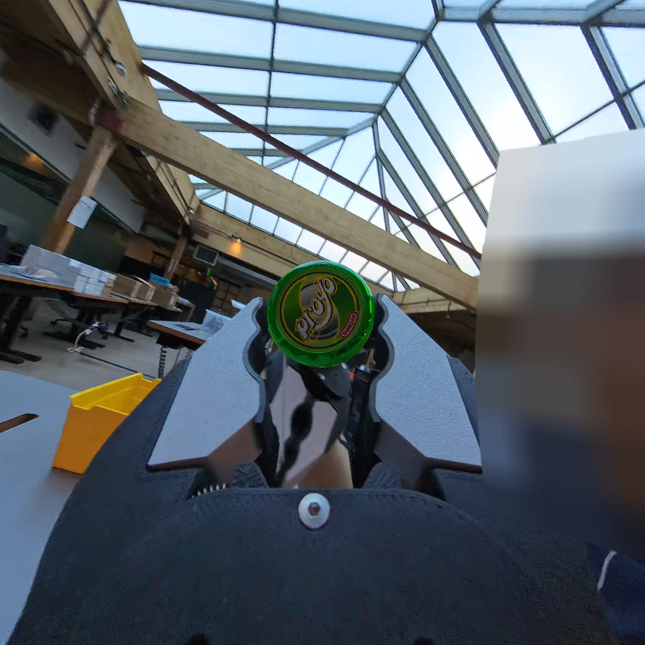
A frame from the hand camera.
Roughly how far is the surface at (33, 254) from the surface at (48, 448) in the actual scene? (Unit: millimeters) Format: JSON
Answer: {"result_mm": 3131}
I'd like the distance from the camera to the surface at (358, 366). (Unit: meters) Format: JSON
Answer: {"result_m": 2.153}
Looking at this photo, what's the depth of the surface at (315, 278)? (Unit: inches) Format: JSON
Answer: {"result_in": 5.5}
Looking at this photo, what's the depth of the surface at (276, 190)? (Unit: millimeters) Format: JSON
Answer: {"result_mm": 4404}
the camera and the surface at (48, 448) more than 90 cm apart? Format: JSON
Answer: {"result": false}
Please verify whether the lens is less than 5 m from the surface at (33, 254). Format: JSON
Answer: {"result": true}
